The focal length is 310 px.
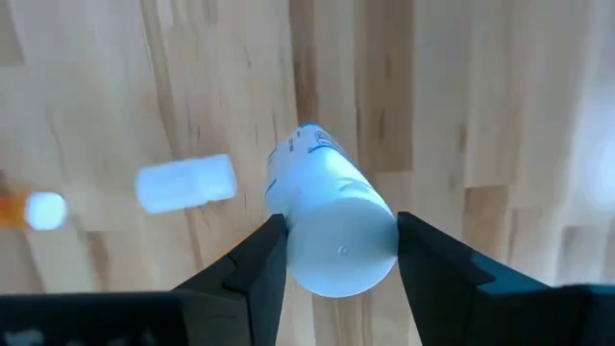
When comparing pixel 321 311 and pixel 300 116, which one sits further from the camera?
pixel 321 311

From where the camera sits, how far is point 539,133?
25.4 cm

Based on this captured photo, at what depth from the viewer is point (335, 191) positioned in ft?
0.32

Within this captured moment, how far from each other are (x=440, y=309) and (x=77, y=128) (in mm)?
265

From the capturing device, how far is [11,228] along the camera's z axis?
0.24 meters

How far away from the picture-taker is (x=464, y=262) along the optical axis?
70mm

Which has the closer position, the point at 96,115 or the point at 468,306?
the point at 468,306

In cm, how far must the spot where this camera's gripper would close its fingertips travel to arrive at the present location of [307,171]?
2.5

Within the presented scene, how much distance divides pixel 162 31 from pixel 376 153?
0.18 metres

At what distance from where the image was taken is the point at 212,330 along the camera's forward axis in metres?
0.04

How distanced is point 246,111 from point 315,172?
13.6 cm

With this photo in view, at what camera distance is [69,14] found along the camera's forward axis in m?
0.21

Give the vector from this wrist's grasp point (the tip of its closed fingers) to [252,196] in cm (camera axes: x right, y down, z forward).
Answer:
(-6.0, 0.0, 14.1)

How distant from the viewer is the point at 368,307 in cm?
28.5

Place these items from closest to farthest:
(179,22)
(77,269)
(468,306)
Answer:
(468,306) < (179,22) < (77,269)

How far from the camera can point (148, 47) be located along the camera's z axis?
21.7 centimetres

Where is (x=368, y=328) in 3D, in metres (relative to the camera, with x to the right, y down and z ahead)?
(0.052, 0.145, 0.291)

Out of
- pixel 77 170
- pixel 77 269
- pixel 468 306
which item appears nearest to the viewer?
pixel 468 306

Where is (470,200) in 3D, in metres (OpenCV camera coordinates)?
(0.135, 0.023, 0.265)

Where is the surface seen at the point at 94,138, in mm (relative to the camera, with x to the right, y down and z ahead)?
(-164, -26, 230)

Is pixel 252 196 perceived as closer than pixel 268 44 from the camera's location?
No

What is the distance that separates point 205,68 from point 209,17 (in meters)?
0.03

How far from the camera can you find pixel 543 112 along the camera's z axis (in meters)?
0.25

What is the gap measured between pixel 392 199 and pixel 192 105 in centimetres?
17.4

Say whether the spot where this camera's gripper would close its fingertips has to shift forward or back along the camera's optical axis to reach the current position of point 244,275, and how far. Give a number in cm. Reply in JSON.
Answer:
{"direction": "back", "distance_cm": 4.5}

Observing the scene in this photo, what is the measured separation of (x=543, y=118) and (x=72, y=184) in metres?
0.38

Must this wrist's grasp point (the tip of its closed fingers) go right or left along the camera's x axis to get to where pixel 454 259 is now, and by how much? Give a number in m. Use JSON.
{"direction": "right", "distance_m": 0.022}
